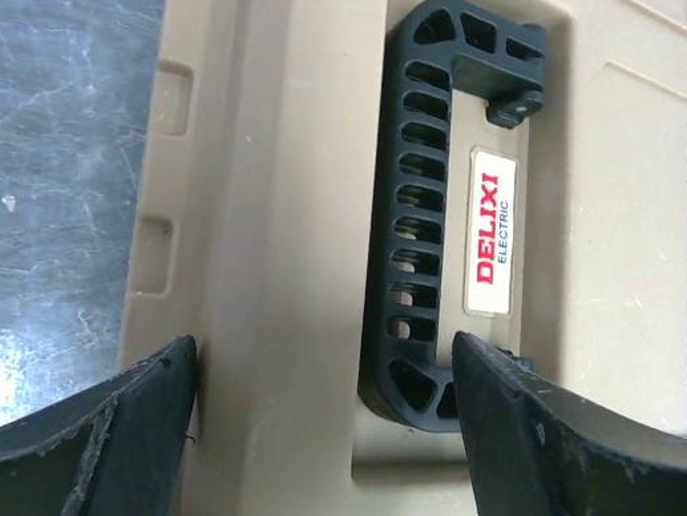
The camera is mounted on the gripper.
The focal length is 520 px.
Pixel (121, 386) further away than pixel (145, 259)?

No

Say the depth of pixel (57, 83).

Approx. 31.6 cm

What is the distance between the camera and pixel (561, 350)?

Approx. 18.0 cm

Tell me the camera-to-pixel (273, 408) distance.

Approx. 12.9 cm

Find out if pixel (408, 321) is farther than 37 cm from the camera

No

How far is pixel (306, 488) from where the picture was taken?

Approx. 13.3 cm

